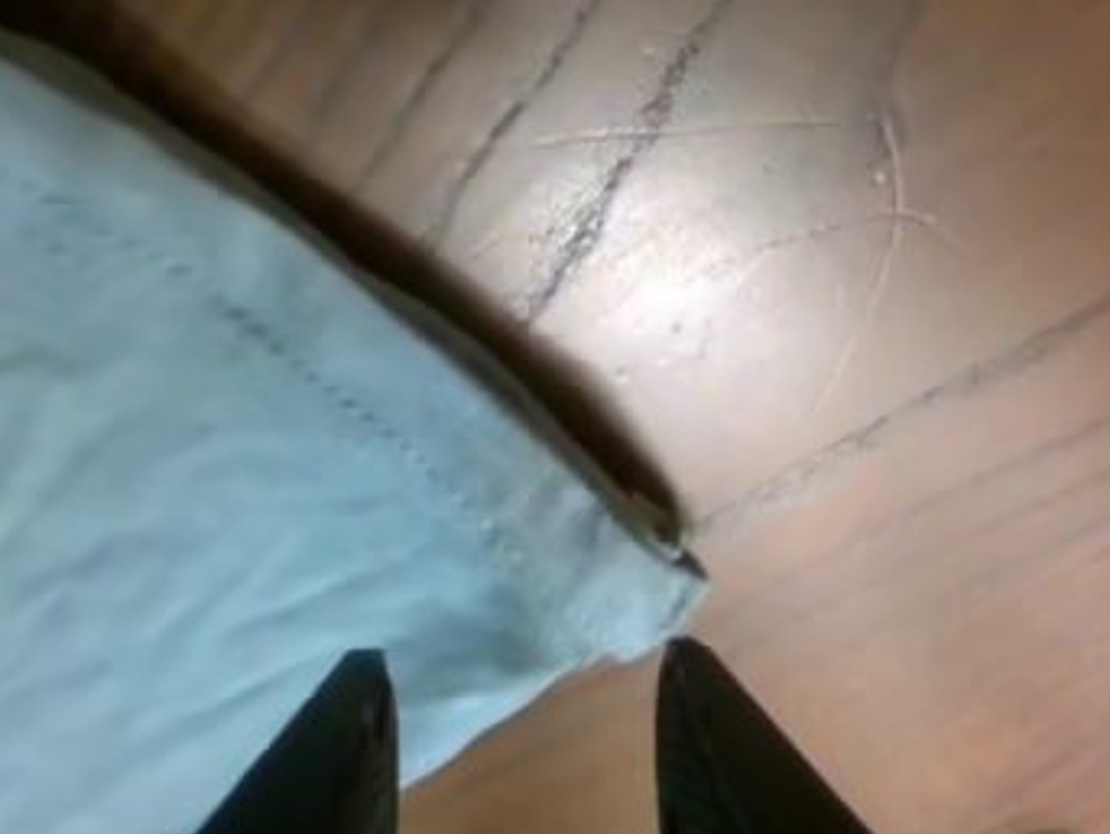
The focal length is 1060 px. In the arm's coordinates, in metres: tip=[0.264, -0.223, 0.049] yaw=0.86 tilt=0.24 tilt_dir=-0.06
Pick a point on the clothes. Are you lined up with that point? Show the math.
Clothes: at (579, 572)
Where the gripper would land: (462, 381)
Gap right in the image ≈ 0.015 m
Gap up in the image ≈ -0.033 m
Image right, in the arm's axes = (cos(yaw), sin(yaw)) = (cos(0.86), sin(0.86)) = (0.652, 0.758)
Image up, in the arm's axes = (-sin(yaw), cos(yaw)) = (-0.758, 0.652)
Move = gap right · image right + gap up · image up = 0.015 · (0.652, 0.758) + (-0.033) · (-0.758, 0.652) = (0.035, -0.010) m
Target = tip + move = (0.264, -0.223) + (0.035, -0.010) = (0.299, -0.233) m
Distance to move = √(0.035² + (-0.010)²) = 0.036 m
Lined up (within 0.02 m)? 0.036 ≥ 0.02, so no
